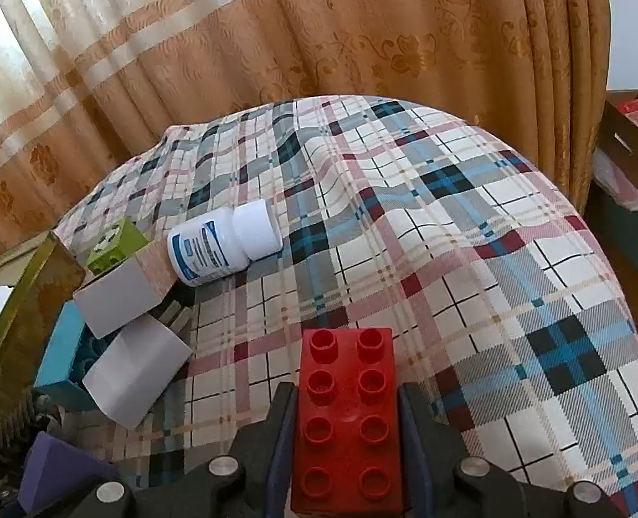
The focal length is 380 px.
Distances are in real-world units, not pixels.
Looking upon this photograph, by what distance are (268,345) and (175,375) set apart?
51 millimetres

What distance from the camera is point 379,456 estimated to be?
96mm

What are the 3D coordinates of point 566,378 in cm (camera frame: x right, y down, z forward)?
(7.8, 3.6, 9.7)

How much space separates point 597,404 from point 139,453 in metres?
0.186

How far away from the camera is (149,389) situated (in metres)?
0.158

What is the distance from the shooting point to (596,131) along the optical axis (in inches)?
23.48

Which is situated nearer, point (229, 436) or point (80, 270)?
point (229, 436)

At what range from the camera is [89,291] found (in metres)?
0.151

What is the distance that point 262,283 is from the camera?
19.2 cm

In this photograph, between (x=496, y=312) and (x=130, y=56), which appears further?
(x=130, y=56)

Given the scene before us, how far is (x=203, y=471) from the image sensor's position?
73 millimetres

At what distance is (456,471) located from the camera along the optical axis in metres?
0.070

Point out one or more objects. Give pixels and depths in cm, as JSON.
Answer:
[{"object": "red eight-stud brick", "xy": [345, 420], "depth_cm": 10.4}]

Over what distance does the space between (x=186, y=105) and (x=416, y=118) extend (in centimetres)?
41.6

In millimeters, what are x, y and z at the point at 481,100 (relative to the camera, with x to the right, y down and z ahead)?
(307, -315, 645)

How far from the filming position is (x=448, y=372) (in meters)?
0.117

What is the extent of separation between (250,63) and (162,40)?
0.141m

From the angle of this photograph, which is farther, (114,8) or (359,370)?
(114,8)
